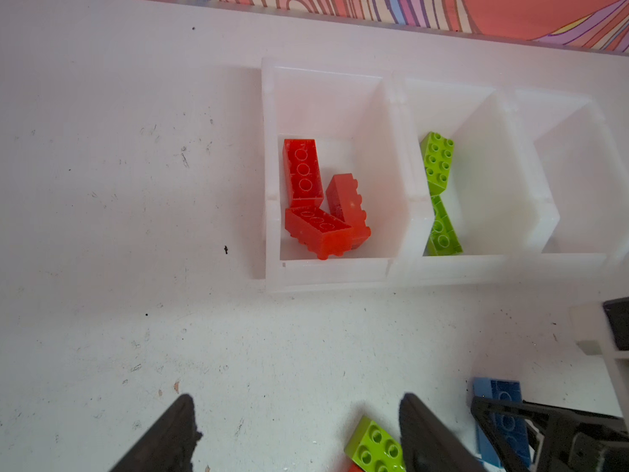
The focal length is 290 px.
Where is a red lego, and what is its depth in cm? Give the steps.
Position in the image: (301, 170)
Edge pixels: (297, 139), (307, 205)
Apparent size = √((307 - 297)² + (205 - 139)²) = 67 px
True size ≈ 6.9 cm
Distance = focal length · true size / apparent size = 290 · 6.9 / 67 = 29.9 cm
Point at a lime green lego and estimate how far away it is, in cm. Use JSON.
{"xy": [372, 448], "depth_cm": 22.4}
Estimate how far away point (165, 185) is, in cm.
27.8
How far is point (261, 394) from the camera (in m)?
0.239
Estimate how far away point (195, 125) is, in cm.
30.4
